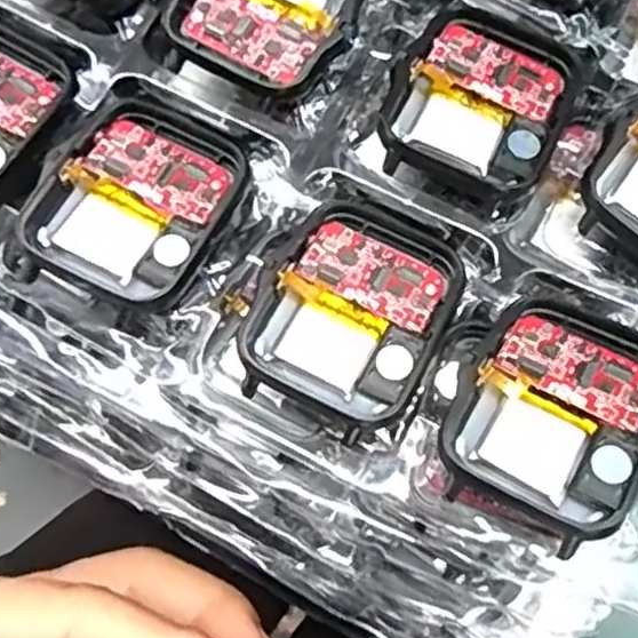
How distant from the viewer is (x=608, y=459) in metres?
0.139

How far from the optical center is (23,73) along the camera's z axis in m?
0.179

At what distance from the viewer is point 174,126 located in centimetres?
17.8

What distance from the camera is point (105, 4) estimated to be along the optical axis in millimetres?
177

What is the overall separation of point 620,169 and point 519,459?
0.220 ft

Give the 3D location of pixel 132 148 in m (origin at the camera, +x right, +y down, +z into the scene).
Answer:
(-0.041, -0.038, 0.174)

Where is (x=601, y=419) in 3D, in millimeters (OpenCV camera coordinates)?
(55, 19, 145)

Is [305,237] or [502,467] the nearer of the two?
[502,467]

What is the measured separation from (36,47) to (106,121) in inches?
1.16

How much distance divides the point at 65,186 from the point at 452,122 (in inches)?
3.36

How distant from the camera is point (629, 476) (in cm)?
13.7

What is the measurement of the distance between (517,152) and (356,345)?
5.4 cm

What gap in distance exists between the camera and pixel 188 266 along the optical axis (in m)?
0.162

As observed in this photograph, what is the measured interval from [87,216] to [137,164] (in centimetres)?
1.6

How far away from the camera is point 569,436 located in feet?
0.480

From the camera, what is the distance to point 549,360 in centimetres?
15.2

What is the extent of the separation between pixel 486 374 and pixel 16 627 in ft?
0.413

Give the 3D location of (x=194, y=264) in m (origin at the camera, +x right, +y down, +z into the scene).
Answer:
(-0.025, -0.012, 0.163)

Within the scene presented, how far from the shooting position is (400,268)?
0.164 metres
